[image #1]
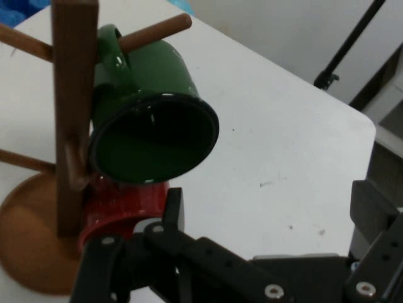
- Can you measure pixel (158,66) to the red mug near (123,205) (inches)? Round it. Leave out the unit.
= 6
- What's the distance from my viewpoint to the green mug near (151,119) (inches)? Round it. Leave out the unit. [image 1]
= 13
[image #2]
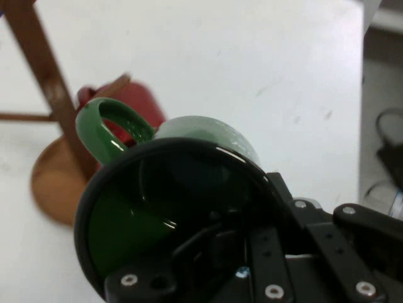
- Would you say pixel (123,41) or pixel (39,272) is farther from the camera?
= pixel (123,41)
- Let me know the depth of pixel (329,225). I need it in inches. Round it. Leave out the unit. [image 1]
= 22
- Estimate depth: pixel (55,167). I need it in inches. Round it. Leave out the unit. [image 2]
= 19
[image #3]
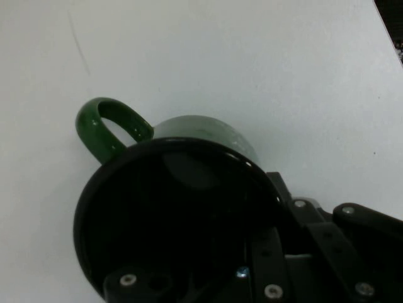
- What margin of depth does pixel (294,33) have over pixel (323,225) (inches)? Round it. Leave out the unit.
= 4
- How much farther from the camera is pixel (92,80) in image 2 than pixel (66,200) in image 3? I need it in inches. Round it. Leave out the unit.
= 13
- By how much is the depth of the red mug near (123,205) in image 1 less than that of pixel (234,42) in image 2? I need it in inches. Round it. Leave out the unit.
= 12
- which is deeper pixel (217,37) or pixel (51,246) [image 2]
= pixel (217,37)
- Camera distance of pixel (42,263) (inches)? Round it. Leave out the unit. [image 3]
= 10
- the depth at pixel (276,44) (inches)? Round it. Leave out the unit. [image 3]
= 9
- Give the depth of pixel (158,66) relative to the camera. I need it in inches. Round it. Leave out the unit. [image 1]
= 11
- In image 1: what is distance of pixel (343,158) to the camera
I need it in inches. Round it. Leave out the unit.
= 26
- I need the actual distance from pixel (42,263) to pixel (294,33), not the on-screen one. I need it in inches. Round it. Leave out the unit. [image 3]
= 9
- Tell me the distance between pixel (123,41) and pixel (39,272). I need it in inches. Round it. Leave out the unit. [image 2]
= 15
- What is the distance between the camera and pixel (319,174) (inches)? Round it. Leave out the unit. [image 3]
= 9
